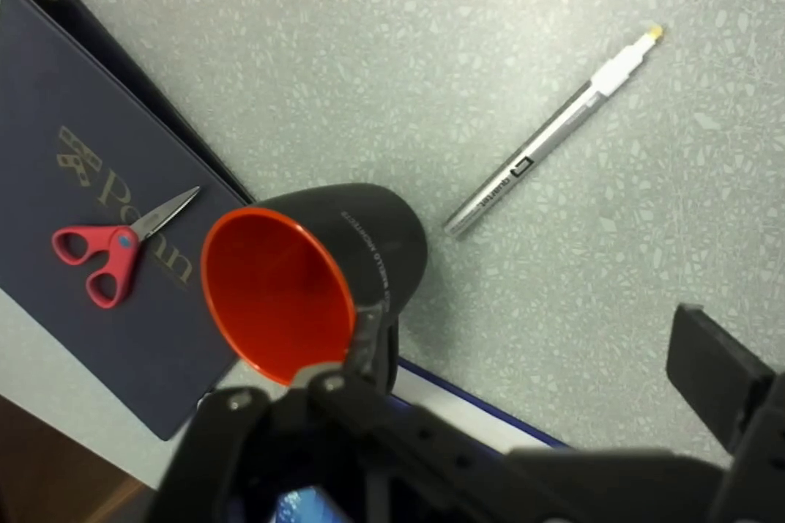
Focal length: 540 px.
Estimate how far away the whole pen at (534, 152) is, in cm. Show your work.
Real span ≈ 13.2 cm
Edges: (451, 235), (661, 26)
Span in pixels = √((661 - 451)² + (235 - 26)²) = 296 px
Depth = focal length × real span / span in pixels = 540 × 13.2 / 296 = 24.1 cm
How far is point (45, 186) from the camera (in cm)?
40.6
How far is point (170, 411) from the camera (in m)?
0.48
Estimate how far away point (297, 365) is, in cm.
26.5
